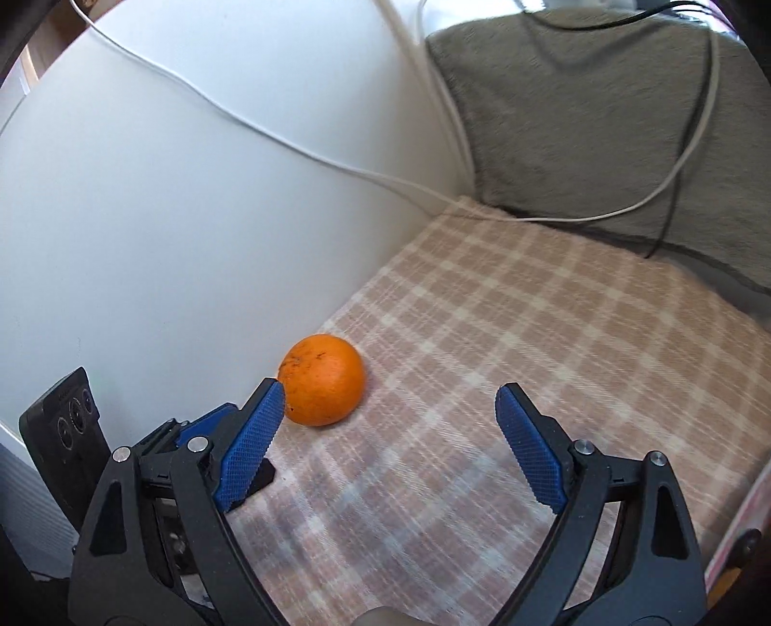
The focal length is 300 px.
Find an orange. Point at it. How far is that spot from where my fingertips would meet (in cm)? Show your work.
Where the fingertips would meet: at (389, 386), depth ~ 12.9 cm
Orange: at (322, 377), depth ~ 19.1 cm
Forward = object depth - fingertip depth = 19.1 - 12.9 = 6.2 cm
Right of the fingertips ~ -4.4 cm
Down from the fingertips ~ 1.2 cm
Straight-line distance = sqrt(forward**2 + right**2 + down**2) = sqrt(6.2**2 + (-4.4)**2 + 1.2**2) = 7.7 cm
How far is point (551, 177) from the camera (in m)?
0.229
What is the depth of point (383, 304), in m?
0.276
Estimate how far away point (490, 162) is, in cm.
27.3
